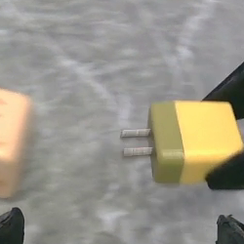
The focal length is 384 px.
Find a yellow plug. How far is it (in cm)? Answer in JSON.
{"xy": [194, 142], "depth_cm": 19.0}
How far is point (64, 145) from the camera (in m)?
0.331
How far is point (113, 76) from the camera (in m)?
0.397
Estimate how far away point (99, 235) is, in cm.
29.9
